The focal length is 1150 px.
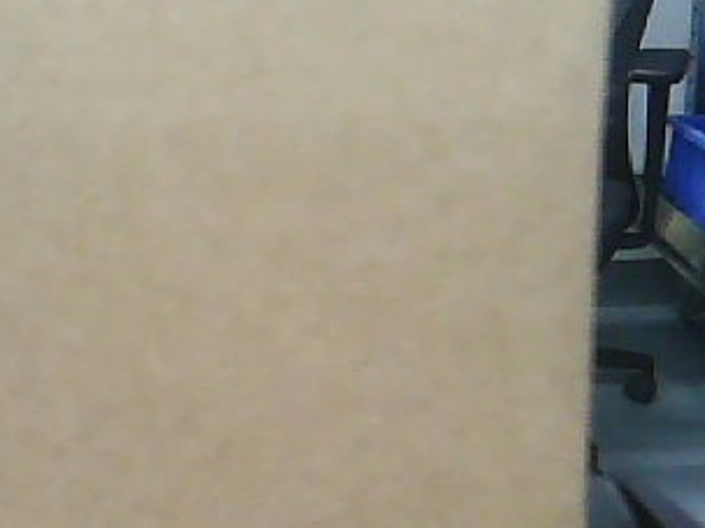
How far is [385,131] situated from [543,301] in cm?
1.6

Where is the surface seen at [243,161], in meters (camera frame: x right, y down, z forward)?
(-0.007, -0.007, 0.074)

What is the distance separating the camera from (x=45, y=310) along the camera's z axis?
0.242ft

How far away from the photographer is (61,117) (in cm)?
7.2

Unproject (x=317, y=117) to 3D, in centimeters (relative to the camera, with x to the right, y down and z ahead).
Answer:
(-0.2, -0.9, 7.4)

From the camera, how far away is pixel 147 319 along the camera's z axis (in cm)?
7.5

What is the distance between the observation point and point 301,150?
74mm

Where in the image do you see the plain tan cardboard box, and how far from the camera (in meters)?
[243,257], 0.075 meters

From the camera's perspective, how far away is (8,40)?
7.1 cm

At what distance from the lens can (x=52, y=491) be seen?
0.247ft

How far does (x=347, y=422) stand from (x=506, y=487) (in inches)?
0.46

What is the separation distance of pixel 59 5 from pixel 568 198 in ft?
0.12

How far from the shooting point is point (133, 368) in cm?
7.5

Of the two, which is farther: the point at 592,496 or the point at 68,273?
the point at 592,496

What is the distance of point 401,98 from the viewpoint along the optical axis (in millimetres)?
75
